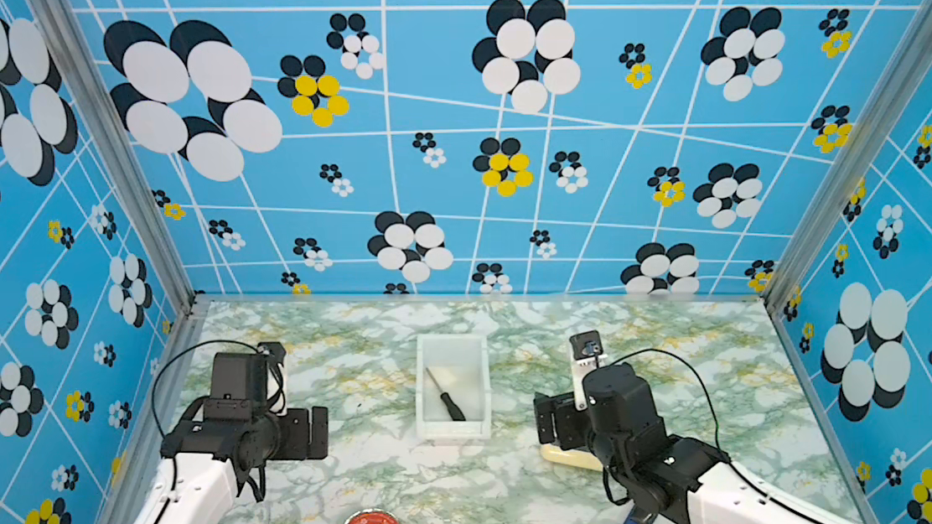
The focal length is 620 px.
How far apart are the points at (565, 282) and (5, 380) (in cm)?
94.4
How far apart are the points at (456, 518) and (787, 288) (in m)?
0.792
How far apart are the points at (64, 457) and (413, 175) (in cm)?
70.4
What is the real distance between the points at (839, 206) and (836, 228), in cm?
4.2
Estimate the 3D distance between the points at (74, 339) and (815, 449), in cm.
117.6
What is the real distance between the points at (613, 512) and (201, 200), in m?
0.870
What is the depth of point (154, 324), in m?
1.171
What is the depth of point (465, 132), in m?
1.005
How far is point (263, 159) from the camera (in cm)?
103.0
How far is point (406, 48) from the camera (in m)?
0.905
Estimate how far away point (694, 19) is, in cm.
86.5
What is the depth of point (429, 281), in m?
1.244
